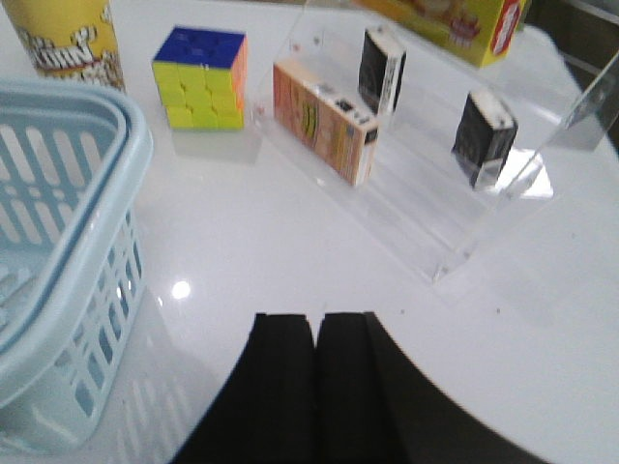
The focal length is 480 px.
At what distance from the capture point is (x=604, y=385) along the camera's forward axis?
1.300 feet

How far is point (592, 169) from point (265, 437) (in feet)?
2.05

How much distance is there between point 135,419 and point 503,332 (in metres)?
0.31

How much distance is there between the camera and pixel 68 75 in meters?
0.54

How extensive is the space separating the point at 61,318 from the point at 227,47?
0.41 metres

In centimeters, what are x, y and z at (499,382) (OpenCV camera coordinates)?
(15.8, 13.2, 39.2)

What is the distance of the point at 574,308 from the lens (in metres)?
0.45

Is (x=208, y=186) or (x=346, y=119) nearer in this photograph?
(x=346, y=119)

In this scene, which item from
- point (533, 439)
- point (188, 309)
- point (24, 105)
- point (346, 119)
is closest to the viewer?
point (24, 105)

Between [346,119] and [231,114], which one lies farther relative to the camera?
[231,114]

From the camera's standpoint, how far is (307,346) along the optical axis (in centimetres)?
10.2

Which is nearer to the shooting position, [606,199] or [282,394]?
[282,394]

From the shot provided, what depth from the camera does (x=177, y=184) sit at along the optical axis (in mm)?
523

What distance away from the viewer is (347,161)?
51.1 centimetres

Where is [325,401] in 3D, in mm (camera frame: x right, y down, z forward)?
(3, 33, 87)

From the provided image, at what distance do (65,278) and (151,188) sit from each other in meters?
0.31

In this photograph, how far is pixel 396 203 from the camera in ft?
1.71

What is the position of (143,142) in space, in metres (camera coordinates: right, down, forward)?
(-0.100, -0.048, 0.293)

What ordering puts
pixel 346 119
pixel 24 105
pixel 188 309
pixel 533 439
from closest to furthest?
1. pixel 24 105
2. pixel 533 439
3. pixel 188 309
4. pixel 346 119

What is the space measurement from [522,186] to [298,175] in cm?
23.5

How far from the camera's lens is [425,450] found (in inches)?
2.69

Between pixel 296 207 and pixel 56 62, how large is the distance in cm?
30.6

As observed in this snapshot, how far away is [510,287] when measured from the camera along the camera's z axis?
0.46 metres
